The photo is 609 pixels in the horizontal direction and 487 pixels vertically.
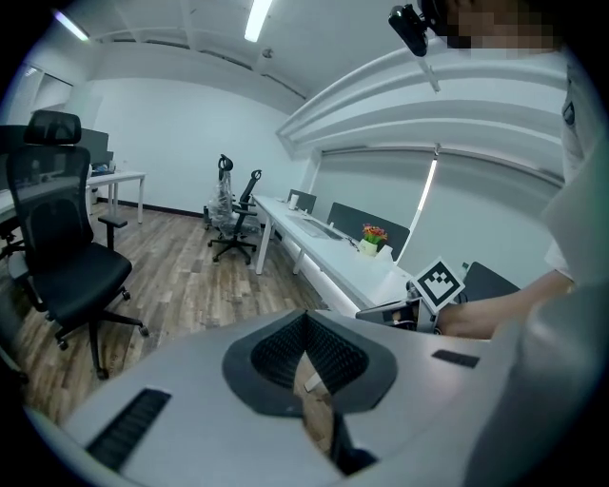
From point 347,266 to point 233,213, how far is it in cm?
155.0

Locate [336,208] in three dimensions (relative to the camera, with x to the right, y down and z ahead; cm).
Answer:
(31.5, -30.4, 136.9)

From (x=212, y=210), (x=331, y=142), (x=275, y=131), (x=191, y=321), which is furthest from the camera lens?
(x=275, y=131)

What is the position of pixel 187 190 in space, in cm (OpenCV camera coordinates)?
(-214.5, -91.0, 216.3)

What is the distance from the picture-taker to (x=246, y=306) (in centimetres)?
108.8

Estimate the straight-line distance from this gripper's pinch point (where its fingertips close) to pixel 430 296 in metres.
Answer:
0.19

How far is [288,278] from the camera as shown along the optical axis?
170.3cm

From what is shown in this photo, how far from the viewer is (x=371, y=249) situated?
873 millimetres

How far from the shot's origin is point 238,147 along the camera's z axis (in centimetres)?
227.9

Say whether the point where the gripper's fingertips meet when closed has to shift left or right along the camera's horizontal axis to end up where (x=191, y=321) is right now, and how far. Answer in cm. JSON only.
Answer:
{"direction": "left", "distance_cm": 77.4}

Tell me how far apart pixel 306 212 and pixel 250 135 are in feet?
6.53

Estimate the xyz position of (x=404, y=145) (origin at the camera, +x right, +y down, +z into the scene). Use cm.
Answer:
(97.2, -91.7, 107.1)

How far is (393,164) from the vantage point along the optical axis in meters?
1.20

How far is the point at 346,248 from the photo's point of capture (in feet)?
2.85

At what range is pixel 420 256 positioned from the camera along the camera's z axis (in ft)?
3.10

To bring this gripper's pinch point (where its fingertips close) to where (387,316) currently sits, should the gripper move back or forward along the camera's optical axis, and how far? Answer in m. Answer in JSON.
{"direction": "forward", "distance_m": 0.101}

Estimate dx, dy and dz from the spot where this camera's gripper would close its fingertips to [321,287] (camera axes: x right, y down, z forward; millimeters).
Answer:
(194, 516, 1539)

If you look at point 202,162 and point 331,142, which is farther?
point 202,162

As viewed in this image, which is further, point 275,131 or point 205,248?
point 275,131

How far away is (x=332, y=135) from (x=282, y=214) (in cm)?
149.2

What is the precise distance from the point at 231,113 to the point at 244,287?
2946 mm

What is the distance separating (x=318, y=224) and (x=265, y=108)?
2699 millimetres

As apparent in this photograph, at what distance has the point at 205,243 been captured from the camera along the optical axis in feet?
5.77

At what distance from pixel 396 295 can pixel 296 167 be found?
2720 mm

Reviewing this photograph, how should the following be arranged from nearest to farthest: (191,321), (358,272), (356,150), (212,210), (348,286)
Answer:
(348,286)
(358,272)
(191,321)
(212,210)
(356,150)

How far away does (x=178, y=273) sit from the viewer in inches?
42.69
